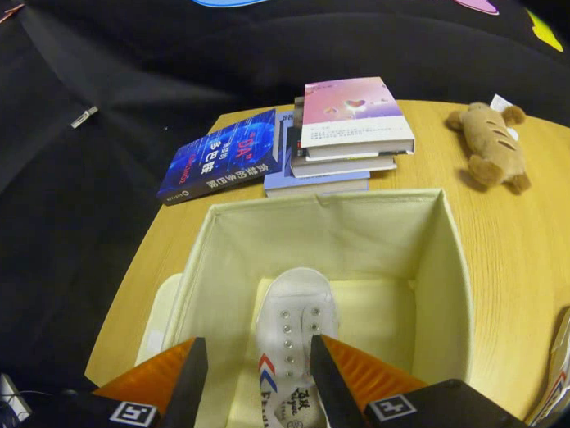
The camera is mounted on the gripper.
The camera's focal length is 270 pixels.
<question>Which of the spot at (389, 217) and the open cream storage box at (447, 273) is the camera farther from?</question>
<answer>the spot at (389, 217)</answer>
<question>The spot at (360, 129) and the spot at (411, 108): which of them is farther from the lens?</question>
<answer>the spot at (411, 108)</answer>
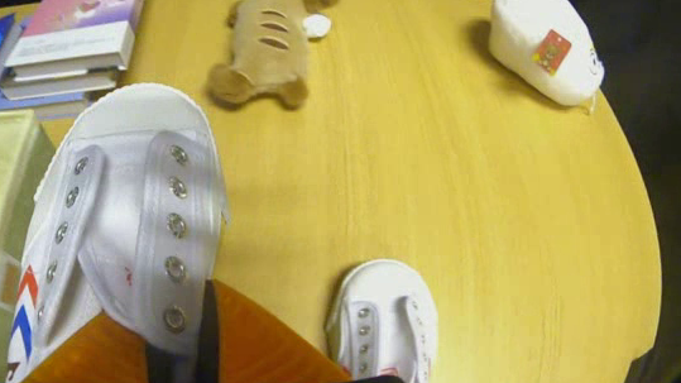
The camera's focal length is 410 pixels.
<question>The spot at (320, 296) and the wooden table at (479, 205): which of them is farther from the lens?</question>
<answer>the wooden table at (479, 205)</answer>
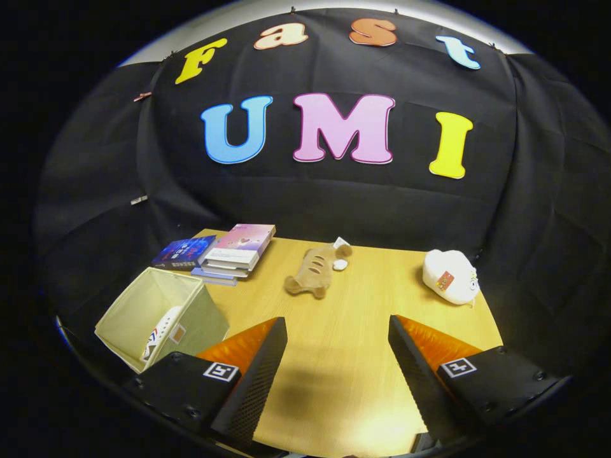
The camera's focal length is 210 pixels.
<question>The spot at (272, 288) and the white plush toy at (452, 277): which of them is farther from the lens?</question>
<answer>the spot at (272, 288)</answer>
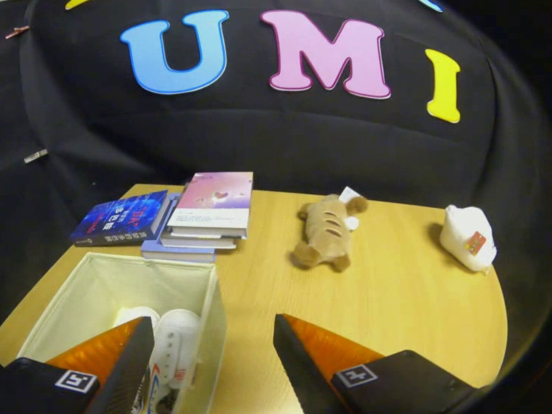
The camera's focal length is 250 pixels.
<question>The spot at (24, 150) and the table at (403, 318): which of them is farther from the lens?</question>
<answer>the spot at (24, 150)</answer>
